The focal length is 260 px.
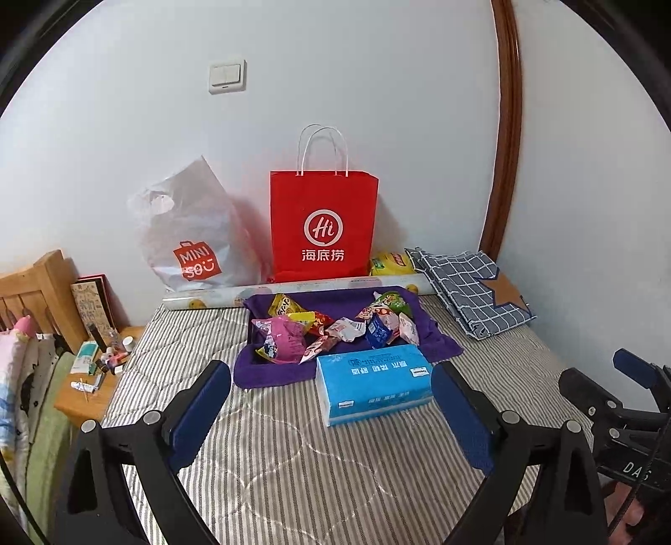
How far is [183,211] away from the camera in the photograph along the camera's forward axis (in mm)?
407

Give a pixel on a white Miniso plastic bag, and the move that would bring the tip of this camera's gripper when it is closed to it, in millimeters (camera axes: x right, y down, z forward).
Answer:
(189, 239), offset (-287, -140, 326)

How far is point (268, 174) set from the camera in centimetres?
56.1

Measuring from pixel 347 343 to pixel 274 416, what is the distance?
0.627 ft

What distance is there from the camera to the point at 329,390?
0.296 meters

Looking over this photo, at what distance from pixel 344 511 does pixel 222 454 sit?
0.161m

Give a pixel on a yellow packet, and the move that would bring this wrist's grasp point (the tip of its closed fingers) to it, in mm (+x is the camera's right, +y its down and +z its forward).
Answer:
[390,264], offset (156, -106, 535)

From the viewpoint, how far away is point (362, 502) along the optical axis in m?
0.213

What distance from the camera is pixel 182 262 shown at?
494 millimetres

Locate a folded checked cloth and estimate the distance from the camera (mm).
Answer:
(466, 285), 597 mm

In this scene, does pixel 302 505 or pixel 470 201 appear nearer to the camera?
pixel 302 505

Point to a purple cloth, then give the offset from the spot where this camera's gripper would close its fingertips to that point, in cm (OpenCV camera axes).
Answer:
(436, 340), offset (18.6, 5.1, 29.3)

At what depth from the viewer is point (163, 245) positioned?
457 mm

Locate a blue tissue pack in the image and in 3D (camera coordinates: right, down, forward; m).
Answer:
(373,386), at (0.053, 0.118, 0.302)

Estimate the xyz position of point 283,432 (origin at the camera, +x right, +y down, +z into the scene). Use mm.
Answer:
(-63, 183, 295)

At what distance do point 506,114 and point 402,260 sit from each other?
1.963 feet

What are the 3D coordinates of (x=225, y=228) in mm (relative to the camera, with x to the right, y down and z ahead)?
(-214, -128, 480)

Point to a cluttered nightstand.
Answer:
[97,377]

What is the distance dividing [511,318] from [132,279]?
3.439 ft

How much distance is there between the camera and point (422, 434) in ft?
0.956

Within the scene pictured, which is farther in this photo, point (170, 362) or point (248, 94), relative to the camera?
point (248, 94)

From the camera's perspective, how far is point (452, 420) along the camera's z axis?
8.2 centimetres

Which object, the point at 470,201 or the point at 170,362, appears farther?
the point at 470,201
